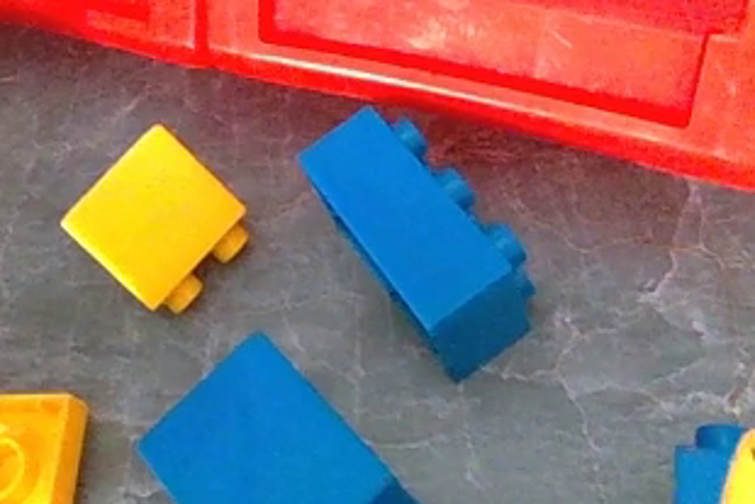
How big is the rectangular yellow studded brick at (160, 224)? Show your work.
Real size ≈ 3.1 cm
Edge pixels: (113, 272), (211, 174)
Size in the image = sqrt((211 - 113)^2 + (272 - 174)^2) = 139 px
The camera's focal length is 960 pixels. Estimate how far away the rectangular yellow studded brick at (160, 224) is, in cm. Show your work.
Depth = focal length * real size / size in the image = 960 * 3.1 / 139 = 21.4 cm
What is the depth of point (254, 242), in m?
0.23
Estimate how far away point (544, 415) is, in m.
0.18
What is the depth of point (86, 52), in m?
0.28
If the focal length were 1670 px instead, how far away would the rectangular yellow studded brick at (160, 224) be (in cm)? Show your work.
Depth = focal length * real size / size in the image = 1670 * 3.1 / 139 = 37.2 cm
